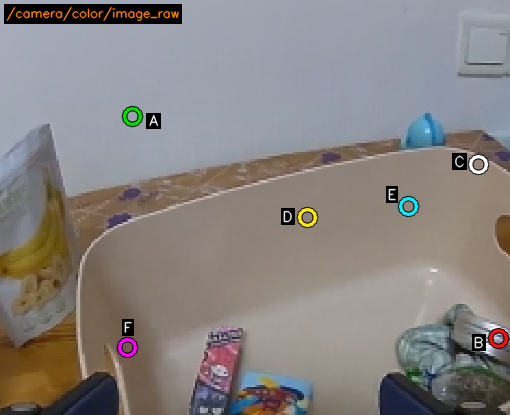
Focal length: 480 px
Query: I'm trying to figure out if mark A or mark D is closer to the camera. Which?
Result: mark D
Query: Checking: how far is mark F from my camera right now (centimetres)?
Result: 30.0
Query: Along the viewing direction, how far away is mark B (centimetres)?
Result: 26.6
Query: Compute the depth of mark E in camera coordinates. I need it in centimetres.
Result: 36.9
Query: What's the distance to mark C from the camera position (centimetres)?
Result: 33.5
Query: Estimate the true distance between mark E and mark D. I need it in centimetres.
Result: 9.0
